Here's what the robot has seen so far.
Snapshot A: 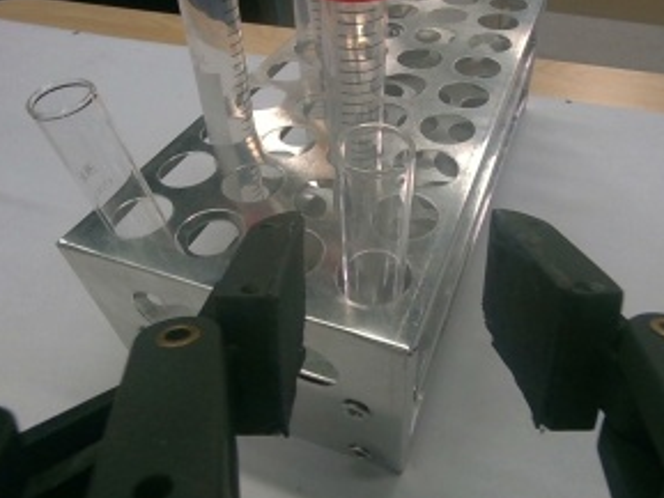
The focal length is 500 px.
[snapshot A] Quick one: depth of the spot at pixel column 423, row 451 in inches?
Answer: 6.4 inches, roughly.
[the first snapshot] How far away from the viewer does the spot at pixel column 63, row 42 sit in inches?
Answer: About 16.7 inches.
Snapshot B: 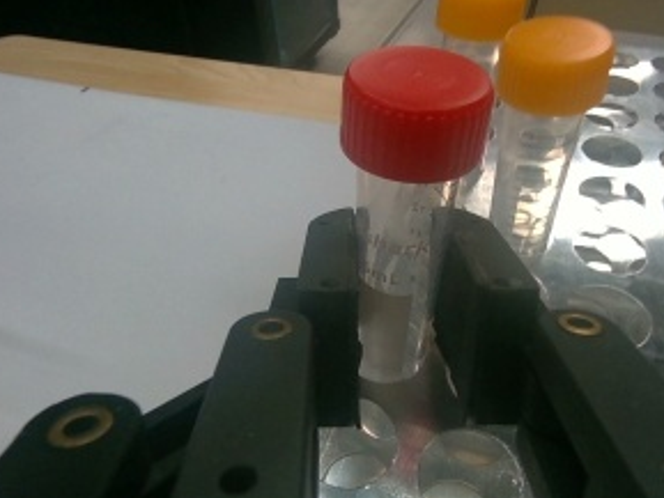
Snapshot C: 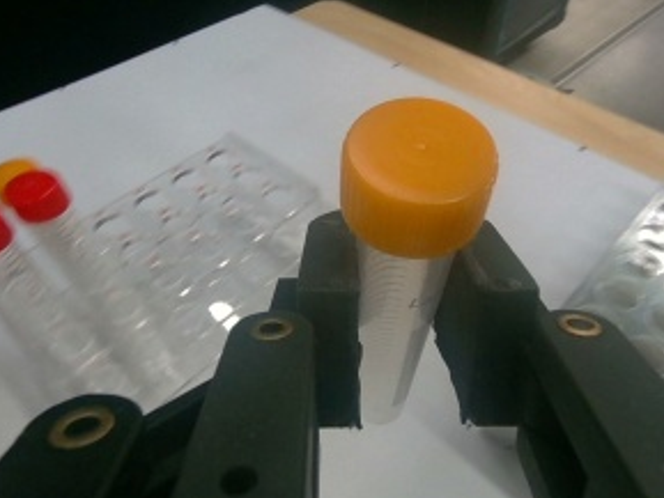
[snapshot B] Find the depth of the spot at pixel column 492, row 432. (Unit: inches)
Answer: 3.4 inches or so.
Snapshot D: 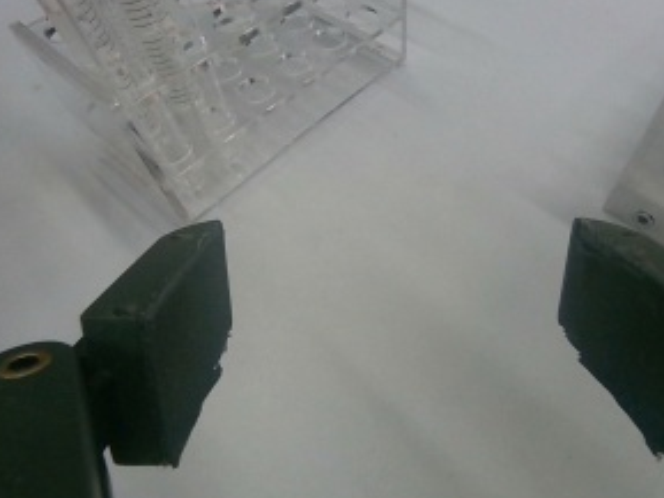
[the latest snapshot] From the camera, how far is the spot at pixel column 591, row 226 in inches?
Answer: Approximately 3.7 inches.
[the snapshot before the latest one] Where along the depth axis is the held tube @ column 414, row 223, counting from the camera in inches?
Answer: It's 2.3 inches away.
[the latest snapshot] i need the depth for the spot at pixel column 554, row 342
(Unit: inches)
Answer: It's 7.2 inches away.
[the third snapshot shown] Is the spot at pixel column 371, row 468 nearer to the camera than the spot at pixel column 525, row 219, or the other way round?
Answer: That would be the spot at pixel column 371, row 468.
